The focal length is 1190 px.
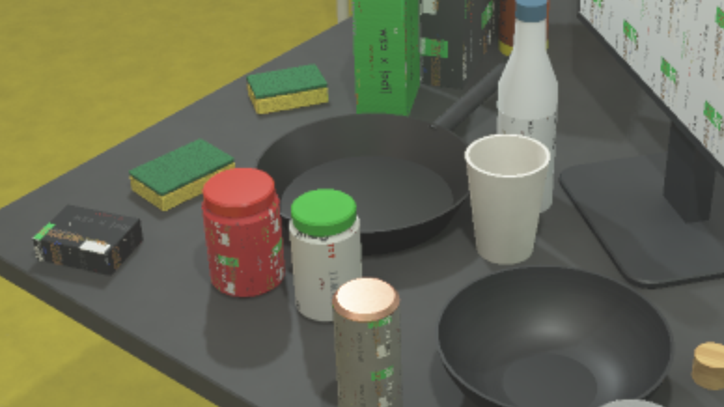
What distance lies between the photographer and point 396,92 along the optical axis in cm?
141.7

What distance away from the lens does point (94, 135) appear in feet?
8.89

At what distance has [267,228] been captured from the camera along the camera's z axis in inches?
44.26

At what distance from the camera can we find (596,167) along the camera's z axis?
131.9 cm

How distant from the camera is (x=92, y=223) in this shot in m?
1.23

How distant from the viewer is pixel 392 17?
4.477ft
